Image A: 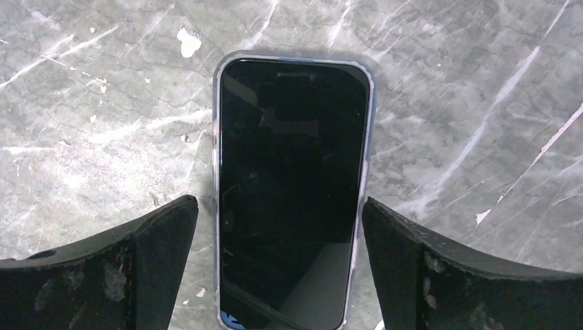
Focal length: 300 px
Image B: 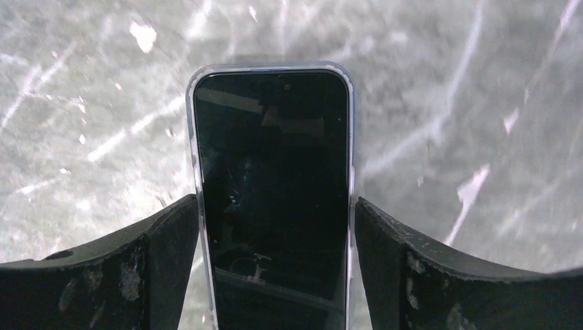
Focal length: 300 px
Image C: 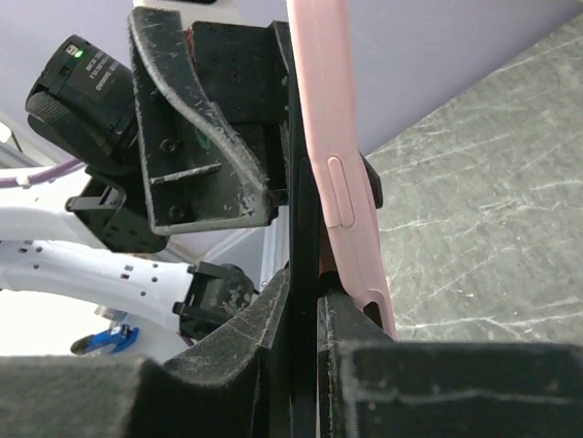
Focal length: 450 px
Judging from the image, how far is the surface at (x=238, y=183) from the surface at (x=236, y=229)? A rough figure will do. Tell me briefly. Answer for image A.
Close to 1 inch.
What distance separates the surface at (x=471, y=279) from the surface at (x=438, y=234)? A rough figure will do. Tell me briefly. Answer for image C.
~3 inches
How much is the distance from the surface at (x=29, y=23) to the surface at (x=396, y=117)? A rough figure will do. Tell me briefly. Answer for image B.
Roughly 7 inches in a straight line.
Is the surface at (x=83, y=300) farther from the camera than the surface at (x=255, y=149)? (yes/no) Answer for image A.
no
